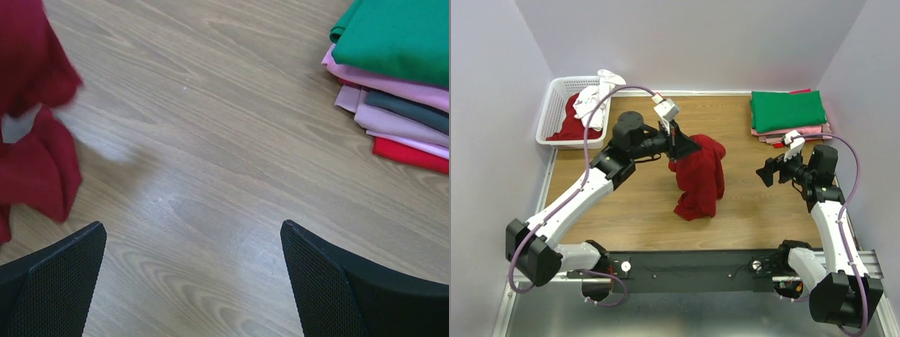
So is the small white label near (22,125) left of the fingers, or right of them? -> Left
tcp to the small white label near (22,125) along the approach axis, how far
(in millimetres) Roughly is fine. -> 192 mm
